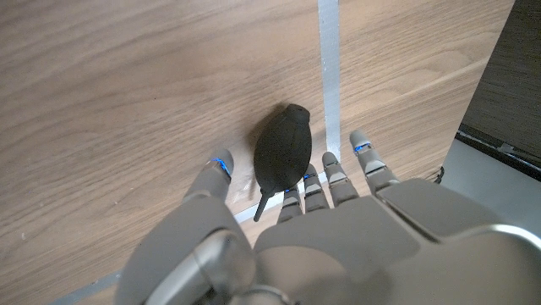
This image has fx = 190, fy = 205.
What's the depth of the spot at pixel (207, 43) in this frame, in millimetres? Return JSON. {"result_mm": 138}
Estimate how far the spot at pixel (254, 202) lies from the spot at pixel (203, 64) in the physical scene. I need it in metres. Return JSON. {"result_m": 0.16}
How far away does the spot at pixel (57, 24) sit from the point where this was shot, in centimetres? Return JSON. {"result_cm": 11}
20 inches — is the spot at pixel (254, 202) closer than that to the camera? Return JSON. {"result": true}
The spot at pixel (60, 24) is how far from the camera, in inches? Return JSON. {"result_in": 4}
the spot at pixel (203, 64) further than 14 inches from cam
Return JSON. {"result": false}
